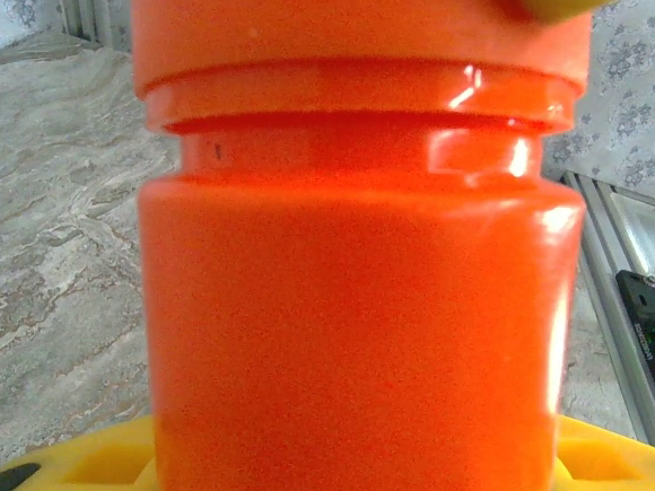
So how far away from us is the point at (x=34, y=15) in this picture? A rough figure will do. Write numbers in words.
=> Five hundred seventy millimetres
Distance from the point at (x=101, y=426) to the point at (x=29, y=366)? A rough figure will do. Write numbers in words.
=> Sixty-two millimetres
please estimate depth for the point at (x=590, y=368)
A rough figure will do. Write numbers in words.
=> Three hundred eighty-three millimetres
What depth does the camera see the point at (x=627, y=233) at? A rough figure will do. Write numbers in words.
=> Five hundred sixty-three millimetres
Who's farther from the camera here, the point at (x=101, y=426) or the point at (x=561, y=481)?
=> The point at (x=101, y=426)
I'm wondering how far the point at (x=34, y=15) is from the point at (x=627, y=233). A rough figure will do. Write numbers in words.
=> Eight hundred seven millimetres
How far is the point at (x=590, y=368) located from the point at (x=636, y=461)? A rough figure will do. Write numbers in words.
=> Three hundred eighty-one millimetres
Please tell me whether the point at (x=29, y=366) or the point at (x=636, y=461) is farther from the camera.
=> The point at (x=29, y=366)
